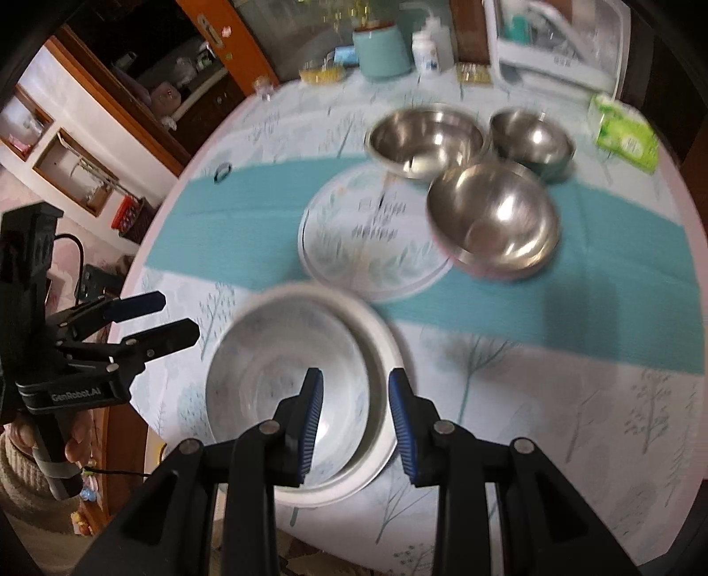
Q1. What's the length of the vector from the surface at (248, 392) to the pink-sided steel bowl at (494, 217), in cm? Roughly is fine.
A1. The vector from the surface at (248, 392) to the pink-sided steel bowl at (494, 217) has a length of 30cm.

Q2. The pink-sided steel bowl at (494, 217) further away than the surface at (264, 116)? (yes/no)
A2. No.

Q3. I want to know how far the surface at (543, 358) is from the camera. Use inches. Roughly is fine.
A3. From where the picture was taken, the surface at (543, 358) is about 8in away.

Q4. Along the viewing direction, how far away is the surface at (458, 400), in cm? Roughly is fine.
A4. The estimated depth of the surface at (458, 400) from the camera is 21cm.

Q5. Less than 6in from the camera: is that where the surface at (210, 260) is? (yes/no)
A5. No.

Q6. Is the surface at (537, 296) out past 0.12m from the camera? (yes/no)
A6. Yes.

